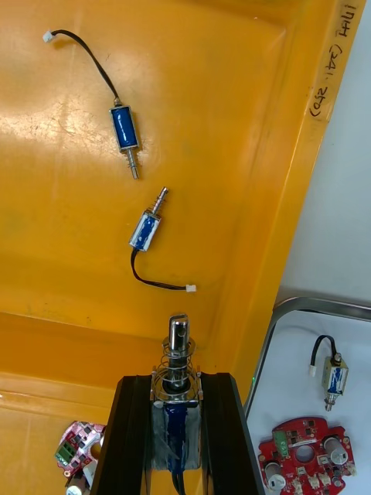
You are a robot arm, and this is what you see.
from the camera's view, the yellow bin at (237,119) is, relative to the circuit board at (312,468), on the left.
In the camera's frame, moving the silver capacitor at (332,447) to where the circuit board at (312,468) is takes 1.3 centimetres to the left, 3.0 centimetres down and 1.4 centimetres forward.
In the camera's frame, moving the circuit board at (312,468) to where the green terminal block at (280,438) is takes 3.5 centimetres to the left, 3.4 centimetres up and 0.7 centimetres back.
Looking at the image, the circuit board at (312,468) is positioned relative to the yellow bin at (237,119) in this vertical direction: down.
